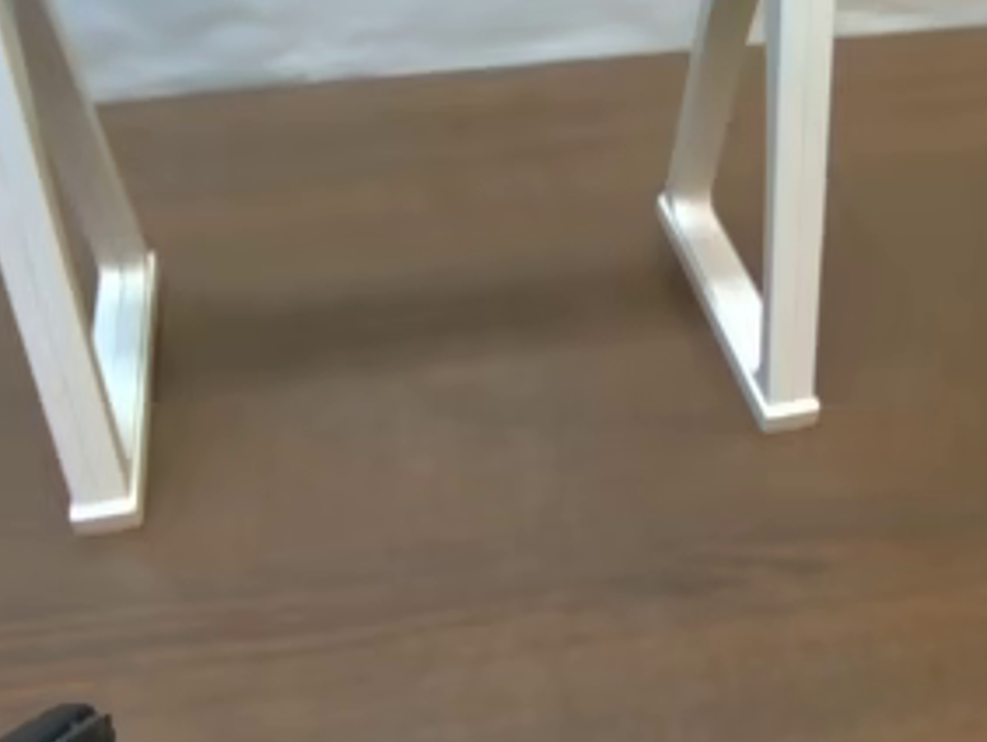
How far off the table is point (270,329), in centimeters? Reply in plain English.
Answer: It's 0.0 centimeters up.
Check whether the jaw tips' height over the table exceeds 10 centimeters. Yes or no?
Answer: Yes.
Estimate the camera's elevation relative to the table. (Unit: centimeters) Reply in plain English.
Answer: The camera is at 36.1 centimeters.
